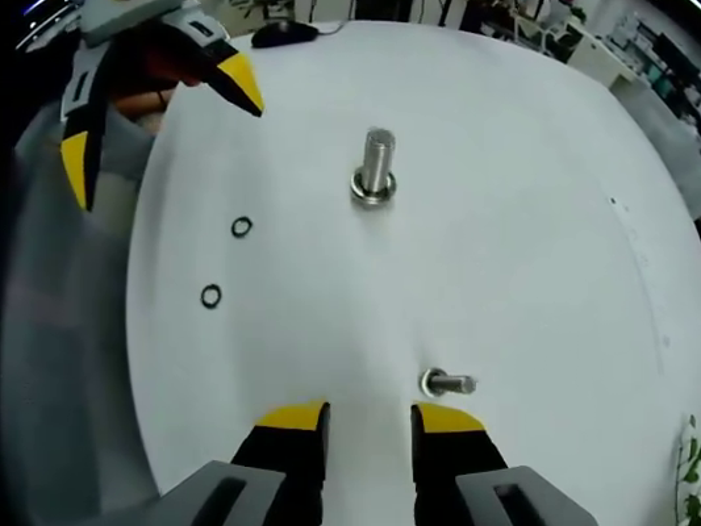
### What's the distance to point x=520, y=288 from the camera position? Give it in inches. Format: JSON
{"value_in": 7.9}

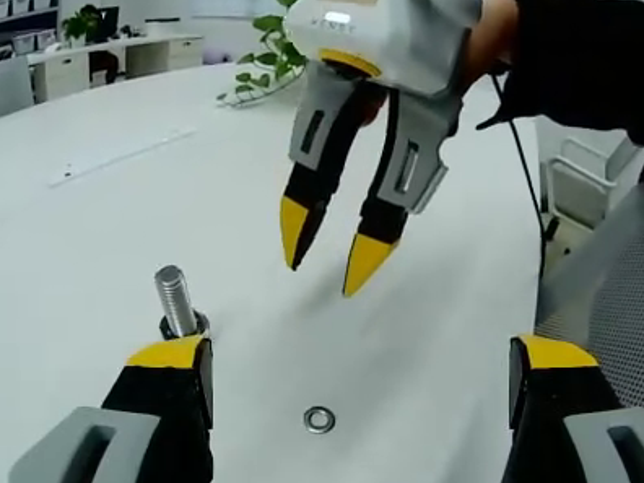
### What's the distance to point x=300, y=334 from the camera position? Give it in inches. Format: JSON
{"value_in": 10.0}

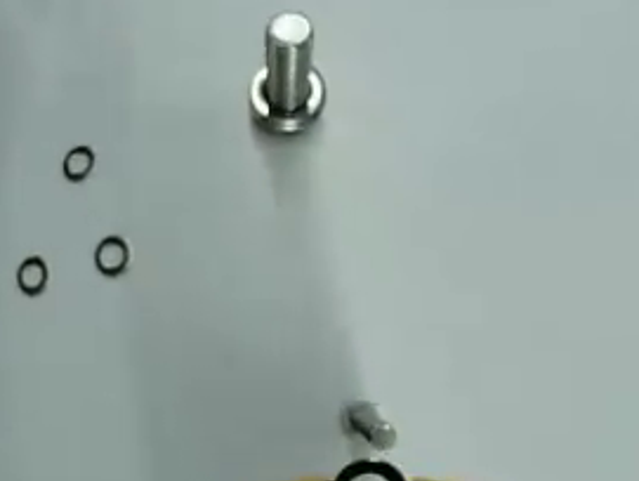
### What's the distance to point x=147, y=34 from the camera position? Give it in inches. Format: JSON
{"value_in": 9.8}

